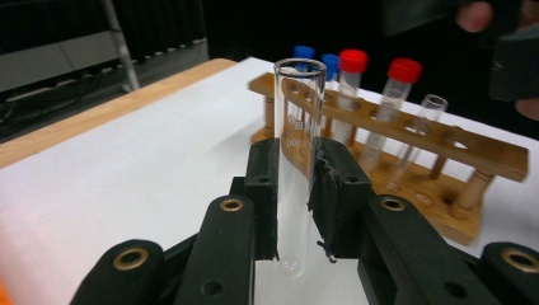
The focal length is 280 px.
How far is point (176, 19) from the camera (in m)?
2.181
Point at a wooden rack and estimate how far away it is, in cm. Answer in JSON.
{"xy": [446, 197], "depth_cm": 25.9}
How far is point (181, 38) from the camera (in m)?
2.292
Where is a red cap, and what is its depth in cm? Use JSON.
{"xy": [404, 70], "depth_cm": 20.4}
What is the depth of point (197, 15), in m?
2.322
